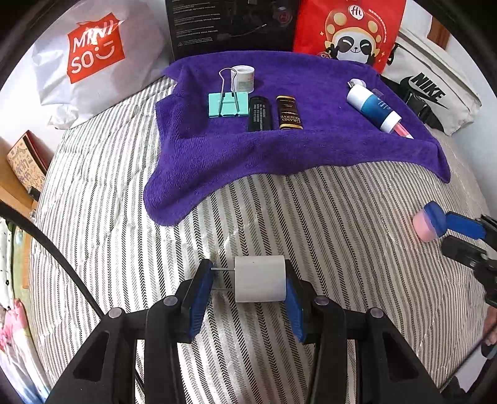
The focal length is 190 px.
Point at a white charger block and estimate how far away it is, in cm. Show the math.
Location: (259, 277)
Edge pixels: (234, 279), (285, 278)
Span in the image = sqrt((285 - 234)^2 + (279 - 278)^2) = 51 px
True span ≈ 2.8 cm
Distance from the camera = focal length * true span / span in the image = 190 * 2.8 / 51 = 10.4 cm
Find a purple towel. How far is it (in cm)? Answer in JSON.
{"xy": [206, 153], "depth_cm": 12.2}
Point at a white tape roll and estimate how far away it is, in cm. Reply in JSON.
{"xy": [244, 80], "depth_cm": 18.4}
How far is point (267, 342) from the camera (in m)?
0.104
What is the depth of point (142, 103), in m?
0.210
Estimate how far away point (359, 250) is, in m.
0.130
